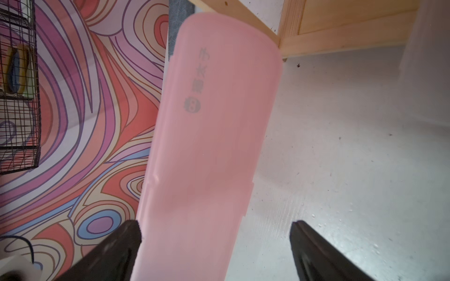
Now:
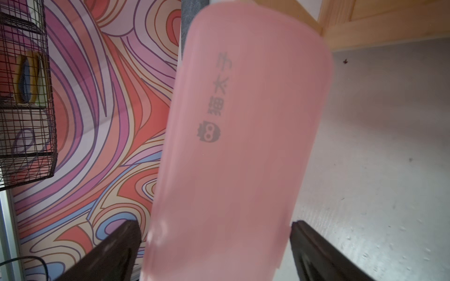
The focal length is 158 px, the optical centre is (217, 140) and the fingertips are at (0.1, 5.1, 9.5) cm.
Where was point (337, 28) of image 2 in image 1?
[290, 39]
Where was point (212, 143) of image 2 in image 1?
[195, 113]
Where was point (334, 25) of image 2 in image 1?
[287, 37]
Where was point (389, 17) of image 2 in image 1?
[321, 34]
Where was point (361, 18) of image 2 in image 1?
[305, 33]
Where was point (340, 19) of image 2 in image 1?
[291, 33]
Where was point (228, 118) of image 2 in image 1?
[207, 95]
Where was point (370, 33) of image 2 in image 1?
[310, 44]
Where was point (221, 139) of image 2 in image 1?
[201, 110]
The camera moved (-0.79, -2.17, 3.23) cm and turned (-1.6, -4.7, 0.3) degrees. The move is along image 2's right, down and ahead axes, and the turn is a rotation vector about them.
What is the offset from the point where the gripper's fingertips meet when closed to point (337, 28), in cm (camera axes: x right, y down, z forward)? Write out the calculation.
In image 1: (290, 39)
Lens distortion: small
Without the rotation = (290, 39) rotated by (1.6, 4.7, -0.3) degrees = (307, 28)
Disparity in x = 307 − 337 = -30 px
Pixels from centre = 307 − 217 = 90 px
Depth = (focal length × move right − pixels from centre × move ahead) ÷ disparity = (158 × (-0.79) − 90 × 3.23) ÷ (-30) = (-124.82 − 290.7) ÷ (-30) = -415.52 ÷ (-30) = 13.9 cm
Right of the camera ≈ 10.7 cm
Down from the camera ≈ -9.3 cm
Offset = (right, down, depth) − fingertips = (10.7, -9.3, 13.9) − (0.1, 5.1, 9.5) = (10.6, -14.4, 4.4) cm
Would the fingertips close on that exact spot? no
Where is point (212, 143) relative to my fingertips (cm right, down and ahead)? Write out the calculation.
In image 1: (195, 113)
Lens distortion: small
Without the rotation = (195, 113) rotated by (1.6, 4.7, -0.3) degrees = (208, 109)
Disparity in y = 109 − 143 = -34 px
Pixels from centre = 109 − 140 = -31 px
Depth = (focal length × move down − pixels from centre × move ahead) ÷ disparity = (158 × (-2.17) − (-31) × 3.23) ÷ (-34) = (-342.86 − (-100.13)) ÷ (-34) = -242.73 ÷ (-34) = 7.1 cm
Right of the camera = (x − centre x) × depth ÷ focal length = (212 − 217) × 7.1 ÷ 158 = -0.2 cm
Down from the camera = (y − centre y) × depth ÷ focal length = (143 − 140) × 7.1 ÷ 158 = 0.1 cm
Offset = (right, down, depth) − fingertips = (-0.2, 0.1, 7.1) − (0.1, 5.1, 9.5) = (-0.3, -5.0, -2.4) cm
Would the fingertips close on that exact spot? no
